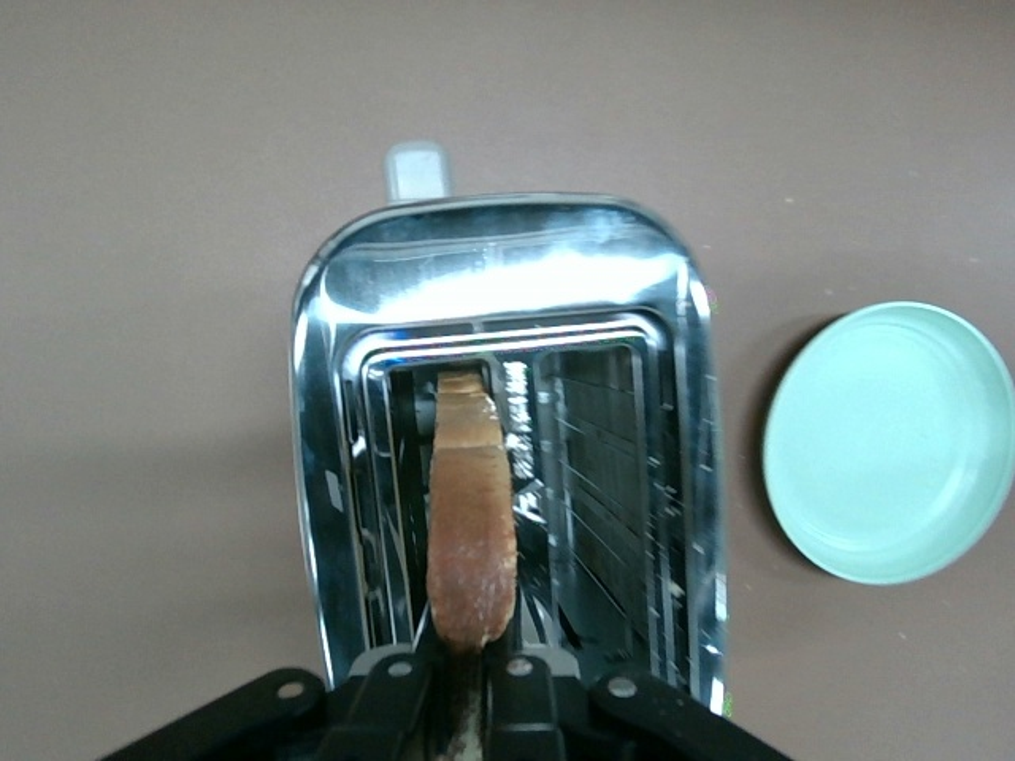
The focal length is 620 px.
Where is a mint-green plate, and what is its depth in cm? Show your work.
Location: (890, 435)
Opposite edges: (888, 303), (888, 582)
Span in pixels = 582 - 303 = 279 px
Real span ≈ 20.0 cm
Distance from the camera = focal length * real span / span in pixels = 620 * 20.0 / 279 = 44.4 cm
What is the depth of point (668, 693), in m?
0.108
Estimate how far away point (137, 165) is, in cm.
35.2
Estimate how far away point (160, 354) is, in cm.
36.3
